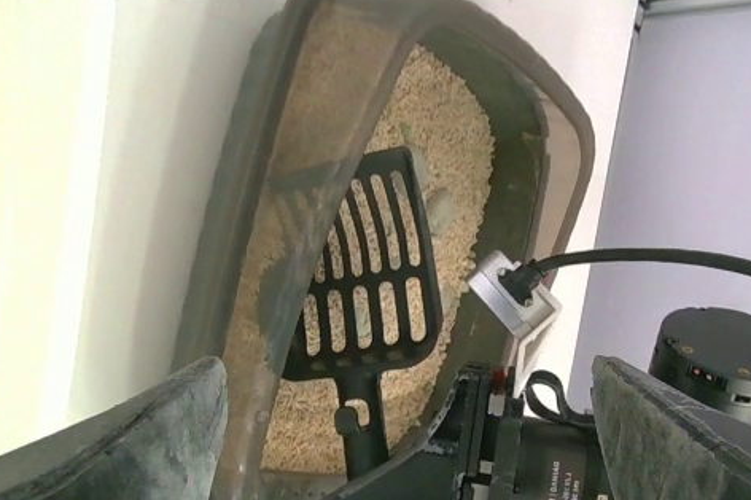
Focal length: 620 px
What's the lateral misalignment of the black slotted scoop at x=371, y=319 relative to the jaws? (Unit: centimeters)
Left 2.0 centimeters

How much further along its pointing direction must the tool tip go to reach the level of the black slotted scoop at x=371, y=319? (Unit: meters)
0.114 meters

